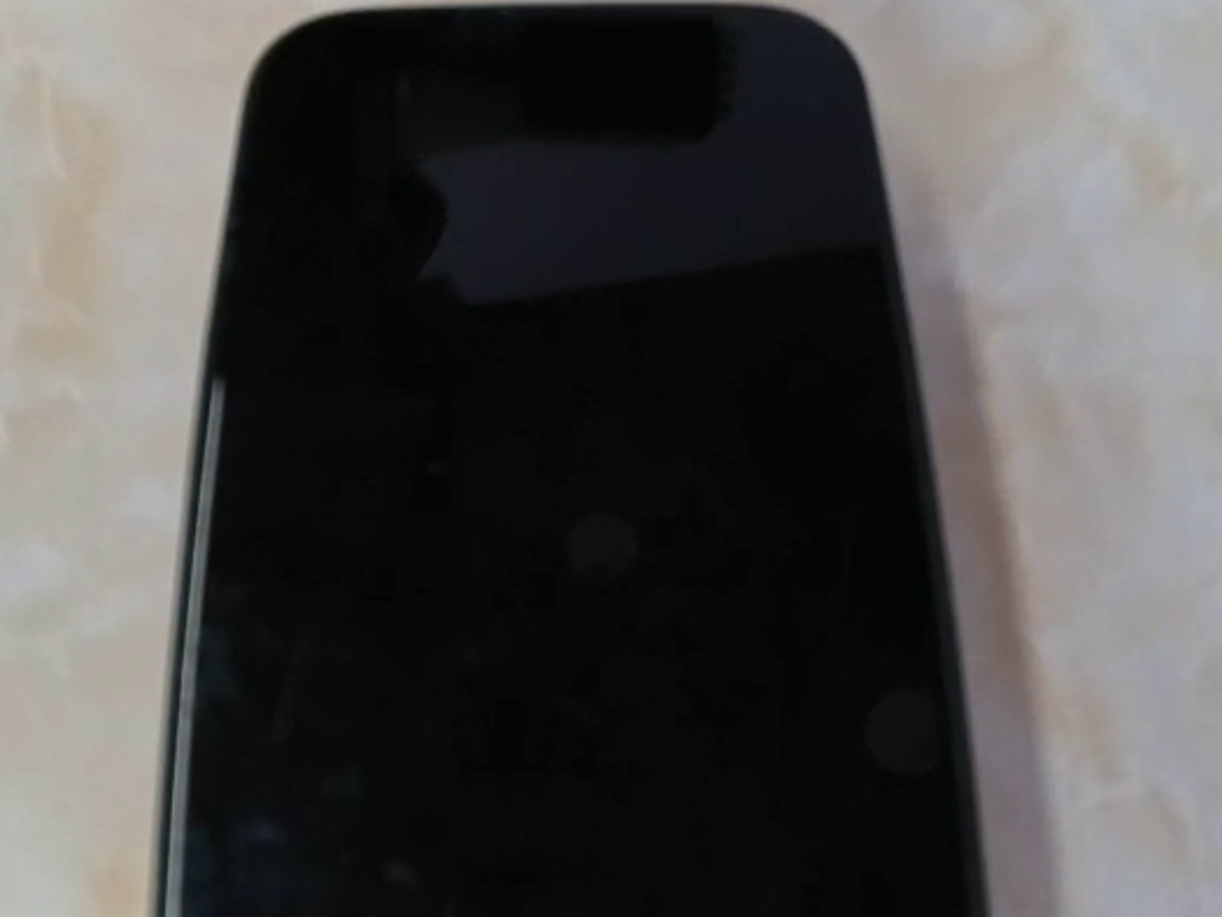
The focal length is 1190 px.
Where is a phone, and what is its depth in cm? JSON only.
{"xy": [566, 694], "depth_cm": 9.9}
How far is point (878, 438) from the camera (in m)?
0.11
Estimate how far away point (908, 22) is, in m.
0.22
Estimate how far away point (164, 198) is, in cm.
17.6
